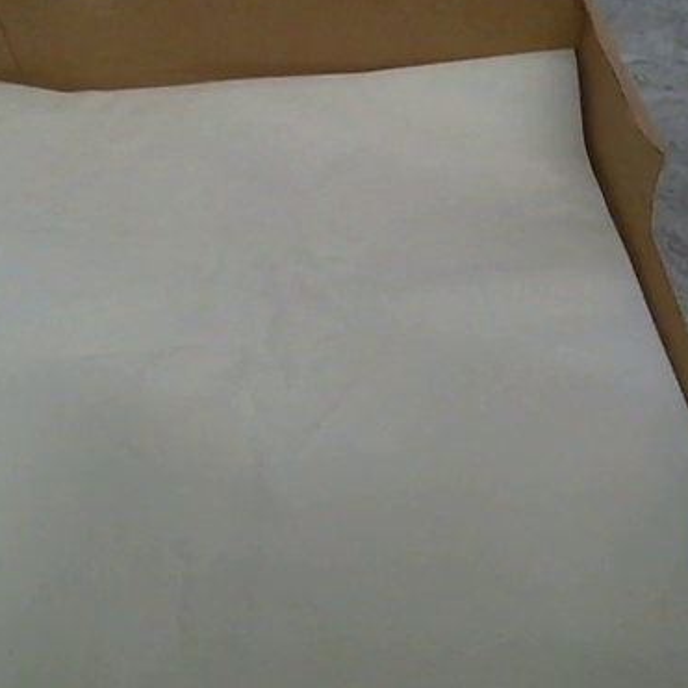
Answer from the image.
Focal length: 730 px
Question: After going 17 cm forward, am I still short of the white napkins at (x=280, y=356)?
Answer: no

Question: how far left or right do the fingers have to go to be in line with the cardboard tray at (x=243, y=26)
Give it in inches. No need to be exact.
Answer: 1 in left

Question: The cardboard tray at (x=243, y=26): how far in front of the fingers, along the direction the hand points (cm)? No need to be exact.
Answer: 17 cm

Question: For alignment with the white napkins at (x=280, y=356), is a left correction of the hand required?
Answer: yes

